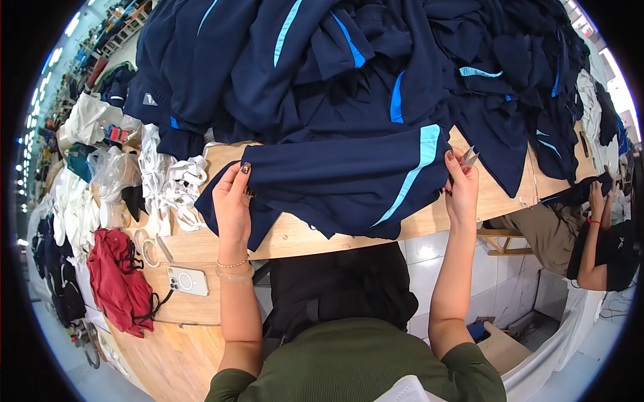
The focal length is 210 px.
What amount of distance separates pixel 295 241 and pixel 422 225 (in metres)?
0.282

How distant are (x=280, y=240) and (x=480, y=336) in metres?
1.759

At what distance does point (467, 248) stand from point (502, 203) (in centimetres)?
27.5

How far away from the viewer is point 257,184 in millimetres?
306

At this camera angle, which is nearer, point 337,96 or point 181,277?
point 337,96

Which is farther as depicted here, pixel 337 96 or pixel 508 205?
pixel 508 205

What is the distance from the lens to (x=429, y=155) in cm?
28.5

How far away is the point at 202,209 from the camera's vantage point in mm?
419

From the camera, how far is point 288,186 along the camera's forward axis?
315 millimetres

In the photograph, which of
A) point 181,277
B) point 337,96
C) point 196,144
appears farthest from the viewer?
point 181,277

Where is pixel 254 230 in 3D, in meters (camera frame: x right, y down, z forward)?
(-0.166, 0.064, 0.419)

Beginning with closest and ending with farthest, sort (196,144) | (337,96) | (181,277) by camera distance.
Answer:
(337,96)
(196,144)
(181,277)

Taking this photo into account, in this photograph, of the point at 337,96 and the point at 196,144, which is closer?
the point at 337,96

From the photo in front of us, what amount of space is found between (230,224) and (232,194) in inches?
1.76

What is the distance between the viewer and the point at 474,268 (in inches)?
45.84

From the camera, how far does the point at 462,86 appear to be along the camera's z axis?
38.4 cm

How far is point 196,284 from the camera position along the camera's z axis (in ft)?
1.489

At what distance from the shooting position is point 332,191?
0.329 metres

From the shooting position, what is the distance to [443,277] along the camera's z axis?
0.331m

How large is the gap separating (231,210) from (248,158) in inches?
3.18

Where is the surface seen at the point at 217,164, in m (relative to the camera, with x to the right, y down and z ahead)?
(-0.285, -0.090, 0.452)

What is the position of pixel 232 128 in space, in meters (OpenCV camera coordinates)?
(-0.215, -0.156, 0.387)

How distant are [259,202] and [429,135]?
0.339 metres
